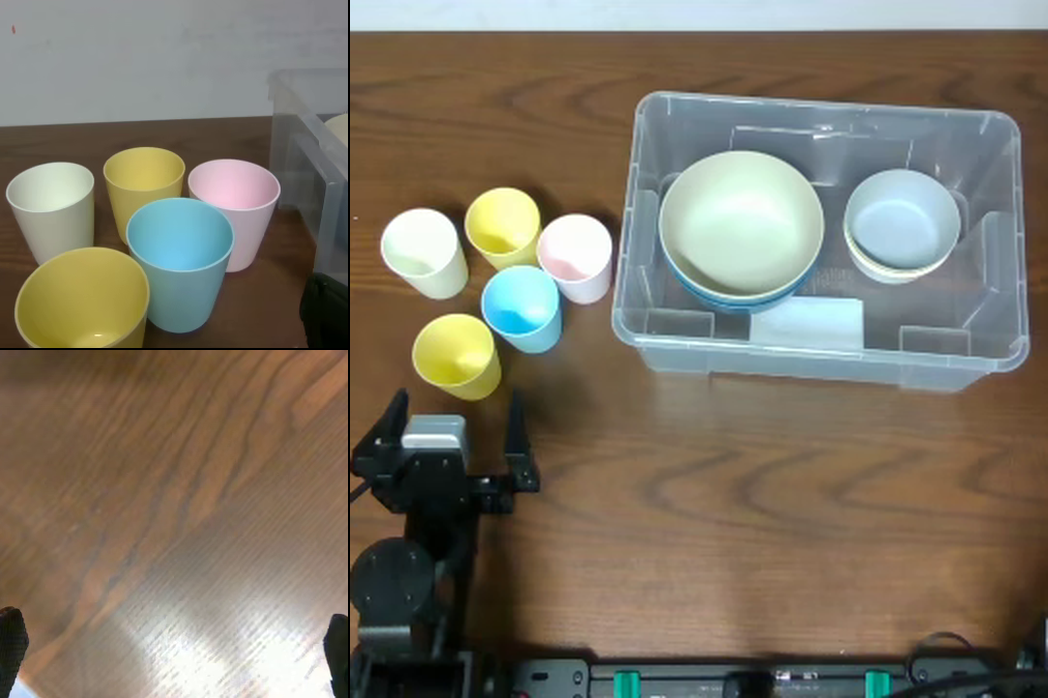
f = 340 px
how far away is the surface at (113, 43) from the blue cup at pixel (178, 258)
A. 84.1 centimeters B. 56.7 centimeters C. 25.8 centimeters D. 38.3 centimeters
D
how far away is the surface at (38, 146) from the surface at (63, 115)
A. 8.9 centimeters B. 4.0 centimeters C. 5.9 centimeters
A
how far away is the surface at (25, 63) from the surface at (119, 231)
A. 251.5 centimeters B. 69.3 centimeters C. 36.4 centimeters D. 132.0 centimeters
C
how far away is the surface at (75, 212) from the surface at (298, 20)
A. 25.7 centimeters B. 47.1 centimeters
B
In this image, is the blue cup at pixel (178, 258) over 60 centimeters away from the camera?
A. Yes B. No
B
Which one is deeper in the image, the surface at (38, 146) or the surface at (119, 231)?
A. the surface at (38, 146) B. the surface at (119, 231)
A
